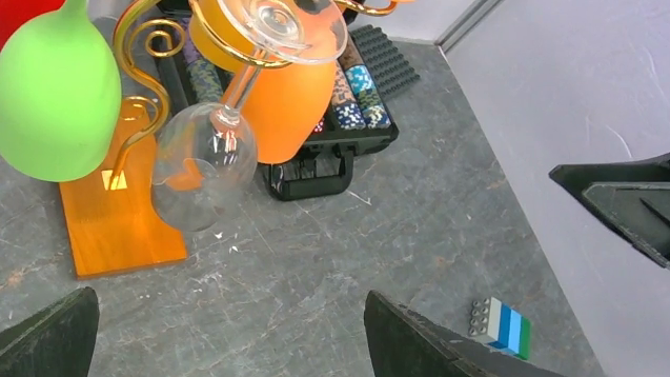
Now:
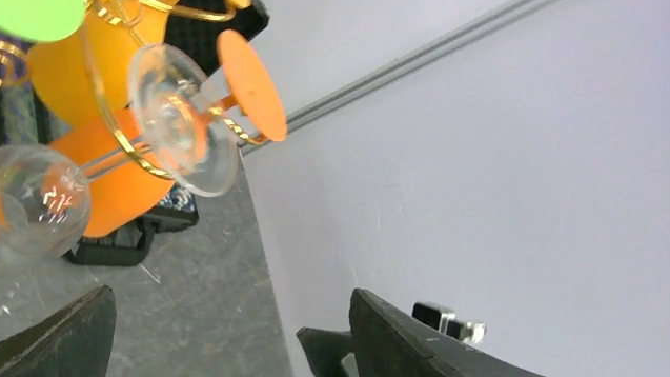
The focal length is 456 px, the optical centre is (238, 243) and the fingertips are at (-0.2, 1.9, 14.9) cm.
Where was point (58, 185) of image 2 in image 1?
[221, 126]
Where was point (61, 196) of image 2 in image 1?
[226, 133]
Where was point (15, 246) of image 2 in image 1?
[215, 188]
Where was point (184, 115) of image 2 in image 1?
[282, 7]
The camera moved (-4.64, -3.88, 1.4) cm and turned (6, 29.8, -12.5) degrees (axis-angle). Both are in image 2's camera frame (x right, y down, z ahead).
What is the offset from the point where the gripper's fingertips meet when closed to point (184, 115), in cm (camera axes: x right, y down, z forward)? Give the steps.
Same point in image 1: (282, 7)
Lens distortion: small
With the camera's turn undone = (282, 7) rotated by (-6, -29.8, 12.5) degrees = (87, 42)
Shift in x = 87 - 184 = -97 px
Pixels from centre = 87 - 238 = -151 px
Depth = (focal length · move right - pixels from centre · move ahead) / shift = (456 · (-4.64) - (-151) · 1.4) / (-97) = (-2115.84 - (-211.4)) / (-97) = -1904.44 / (-97) = 19.6 cm
Right of the camera = (x - centre x) · depth / focal length = (184 - 238) · 19.6 / 456 = -2.3 cm
Down from the camera = (y - centre y) · depth / focal length = (115 - 243) · 19.6 / 456 = -5.5 cm
From the fingertips = (right, down, depth) - fingertips = (-2.3, -5.5, 19.6) - (-0.2, 1.9, 14.9) = (-2.1, -7.4, 4.7) cm
Is that point where the fingertips would close? no
